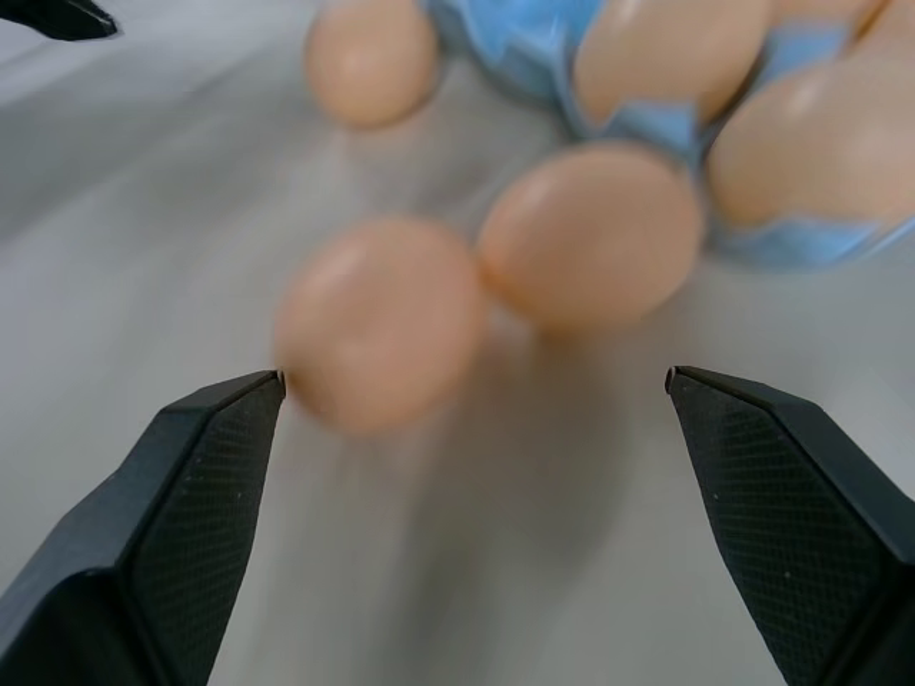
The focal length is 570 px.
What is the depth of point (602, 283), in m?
0.112
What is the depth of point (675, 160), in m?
0.128
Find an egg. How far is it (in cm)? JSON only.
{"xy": [382, 317], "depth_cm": 9.9}
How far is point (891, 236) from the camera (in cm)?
11.7
